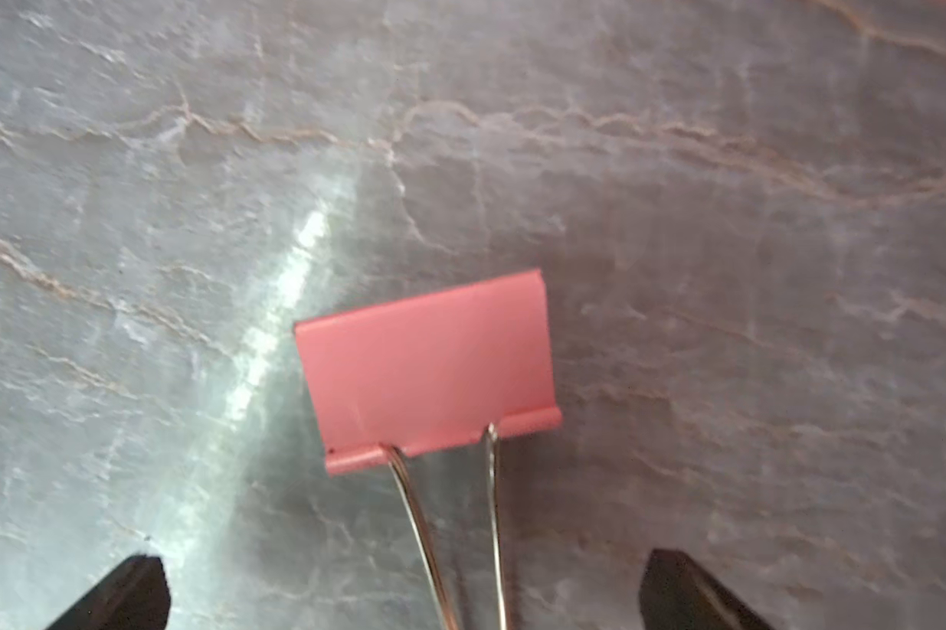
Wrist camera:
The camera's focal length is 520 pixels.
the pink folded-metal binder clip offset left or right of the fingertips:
right 0.6 cm
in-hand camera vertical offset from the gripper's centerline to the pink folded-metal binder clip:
up 2.7 cm
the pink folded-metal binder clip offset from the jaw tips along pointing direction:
2.5 cm
